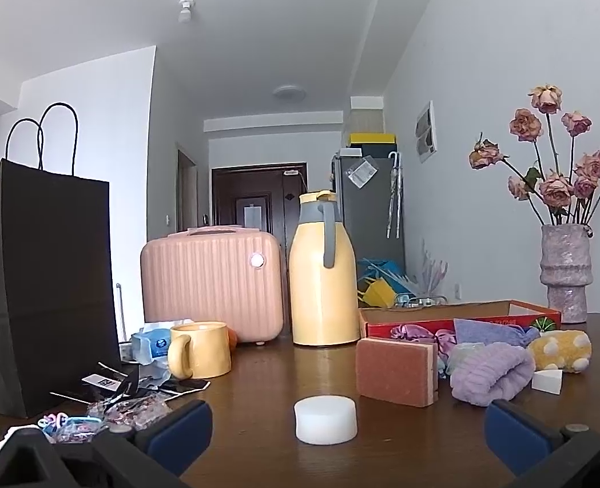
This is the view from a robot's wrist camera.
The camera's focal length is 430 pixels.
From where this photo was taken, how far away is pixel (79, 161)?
2.95 m

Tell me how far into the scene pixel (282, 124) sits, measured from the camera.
4.87 m

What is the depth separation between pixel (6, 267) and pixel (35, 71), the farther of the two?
2.53 m

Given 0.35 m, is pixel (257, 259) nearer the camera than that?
no

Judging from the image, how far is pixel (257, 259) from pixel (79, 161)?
2.74 m

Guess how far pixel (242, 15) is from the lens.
2.71 m

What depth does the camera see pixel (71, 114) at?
2.98 m

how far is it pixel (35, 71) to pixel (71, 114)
0.66 m

